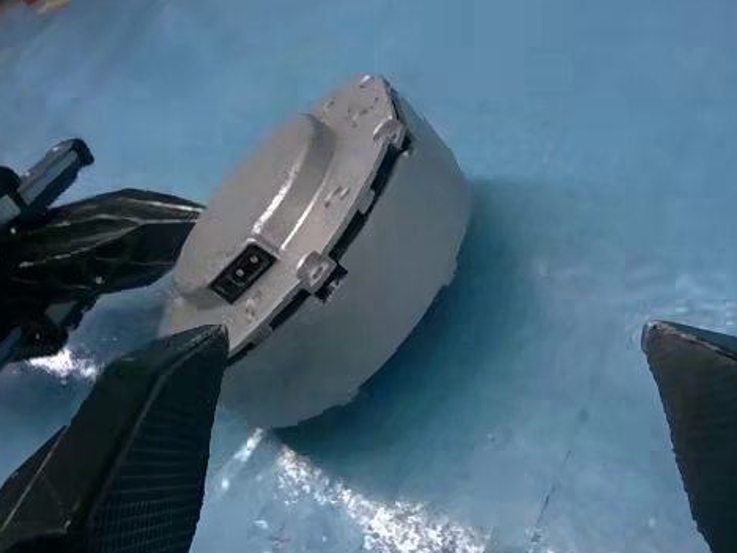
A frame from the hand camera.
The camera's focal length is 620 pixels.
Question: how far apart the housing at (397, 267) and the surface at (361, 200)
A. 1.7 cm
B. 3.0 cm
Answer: A

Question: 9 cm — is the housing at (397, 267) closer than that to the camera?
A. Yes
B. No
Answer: B

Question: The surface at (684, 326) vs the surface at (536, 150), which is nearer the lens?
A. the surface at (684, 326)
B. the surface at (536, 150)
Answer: A

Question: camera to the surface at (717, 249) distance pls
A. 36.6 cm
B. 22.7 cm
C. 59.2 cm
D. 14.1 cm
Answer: D

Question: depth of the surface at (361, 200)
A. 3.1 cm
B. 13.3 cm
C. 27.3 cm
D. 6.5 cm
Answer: B

